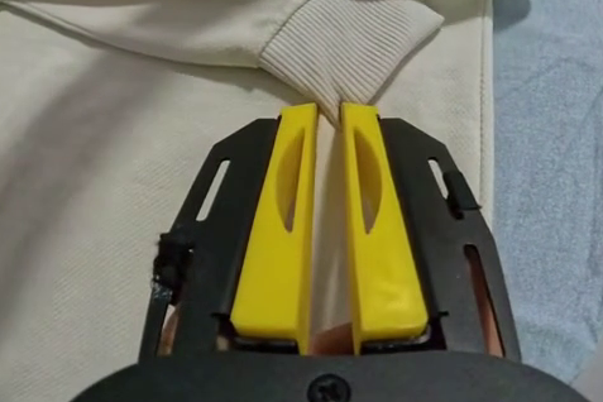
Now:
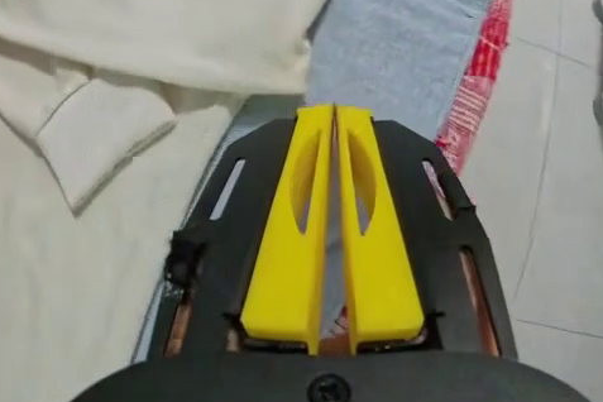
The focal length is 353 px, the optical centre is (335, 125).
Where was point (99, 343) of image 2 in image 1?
hidden
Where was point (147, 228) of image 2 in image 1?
[469, 123]
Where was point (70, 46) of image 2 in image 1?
out of view
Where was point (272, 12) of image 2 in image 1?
out of view
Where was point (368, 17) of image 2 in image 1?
out of view
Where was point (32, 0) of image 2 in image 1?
out of view
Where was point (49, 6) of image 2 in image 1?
out of view
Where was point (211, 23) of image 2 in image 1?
out of view
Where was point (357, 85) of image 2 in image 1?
out of view
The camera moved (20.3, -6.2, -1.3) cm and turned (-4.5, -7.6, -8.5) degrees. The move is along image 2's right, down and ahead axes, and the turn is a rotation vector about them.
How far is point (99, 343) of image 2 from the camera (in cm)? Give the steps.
In image 1: hidden, so can't triangulate
Estimated depth ≈ 16.0 cm
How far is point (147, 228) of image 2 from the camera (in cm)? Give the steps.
In image 1: (469, 123)
Lens distortion: too large to triangulate
Estimated depth ≈ 18.2 cm
